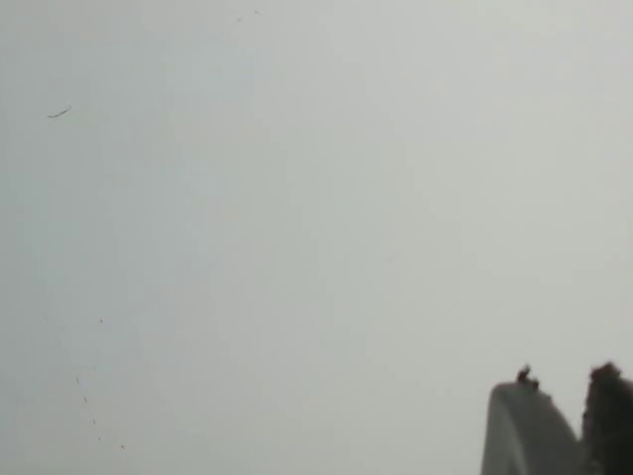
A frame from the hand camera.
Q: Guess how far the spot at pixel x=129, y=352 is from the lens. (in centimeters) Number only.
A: 82.8
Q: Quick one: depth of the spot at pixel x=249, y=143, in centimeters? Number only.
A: 80.3
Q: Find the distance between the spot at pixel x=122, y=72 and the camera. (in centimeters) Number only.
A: 79.3
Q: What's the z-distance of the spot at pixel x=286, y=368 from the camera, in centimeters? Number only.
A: 82.9
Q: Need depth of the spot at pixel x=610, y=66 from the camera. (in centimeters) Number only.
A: 79.7
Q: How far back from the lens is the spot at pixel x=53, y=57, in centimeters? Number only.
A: 79.0
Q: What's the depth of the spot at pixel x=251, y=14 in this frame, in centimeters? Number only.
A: 78.7
